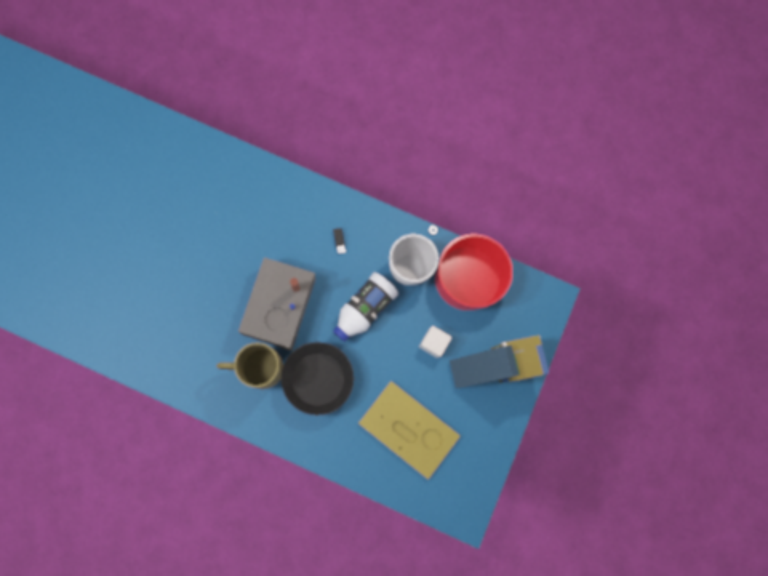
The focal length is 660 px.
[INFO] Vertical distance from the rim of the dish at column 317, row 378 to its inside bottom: 1.3 in
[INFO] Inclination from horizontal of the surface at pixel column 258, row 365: 0 degrees
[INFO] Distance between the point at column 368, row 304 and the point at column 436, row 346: 5.5 in
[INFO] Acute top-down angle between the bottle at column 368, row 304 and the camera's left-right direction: 49 degrees
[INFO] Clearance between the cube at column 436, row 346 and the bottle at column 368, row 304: 3.3 in
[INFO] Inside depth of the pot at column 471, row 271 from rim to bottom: 2.6 in
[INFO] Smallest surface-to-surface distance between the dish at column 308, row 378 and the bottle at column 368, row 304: 0.7 in
